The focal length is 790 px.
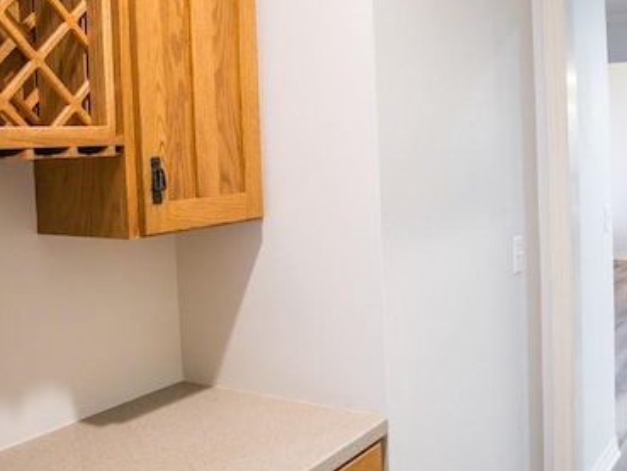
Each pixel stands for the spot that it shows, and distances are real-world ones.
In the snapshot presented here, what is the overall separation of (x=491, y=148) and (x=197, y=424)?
1117 millimetres

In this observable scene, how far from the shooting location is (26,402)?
1727 millimetres

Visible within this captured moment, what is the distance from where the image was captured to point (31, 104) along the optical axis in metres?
1.45

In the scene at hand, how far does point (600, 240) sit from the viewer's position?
3.45m

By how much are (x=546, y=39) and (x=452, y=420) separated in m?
1.27

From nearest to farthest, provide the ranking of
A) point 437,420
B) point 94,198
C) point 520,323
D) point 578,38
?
point 94,198
point 437,420
point 520,323
point 578,38

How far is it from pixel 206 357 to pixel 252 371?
153 mm

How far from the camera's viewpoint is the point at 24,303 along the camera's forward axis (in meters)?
1.71

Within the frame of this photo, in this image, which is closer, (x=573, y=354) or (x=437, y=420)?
(x=437, y=420)

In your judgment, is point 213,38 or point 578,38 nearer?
point 213,38

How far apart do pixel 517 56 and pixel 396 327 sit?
43.0 inches

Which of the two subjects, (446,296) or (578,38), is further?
(578,38)

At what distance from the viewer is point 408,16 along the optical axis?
1.80m

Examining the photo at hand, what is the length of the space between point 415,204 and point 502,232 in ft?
1.91

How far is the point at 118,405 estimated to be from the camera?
1923 mm

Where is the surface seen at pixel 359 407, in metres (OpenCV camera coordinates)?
(0.10, 0.38, 1.79)

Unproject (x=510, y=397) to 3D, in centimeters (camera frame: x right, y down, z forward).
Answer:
(61, 50, 242)

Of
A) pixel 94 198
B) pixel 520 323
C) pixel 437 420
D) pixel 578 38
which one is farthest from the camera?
pixel 578 38

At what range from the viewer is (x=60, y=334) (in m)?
1.79

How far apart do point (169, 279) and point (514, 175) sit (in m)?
1.09

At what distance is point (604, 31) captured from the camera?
351cm

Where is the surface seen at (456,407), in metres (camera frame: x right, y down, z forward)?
(0.37, 0.45, 2.06)

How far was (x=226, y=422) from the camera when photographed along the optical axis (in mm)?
1773
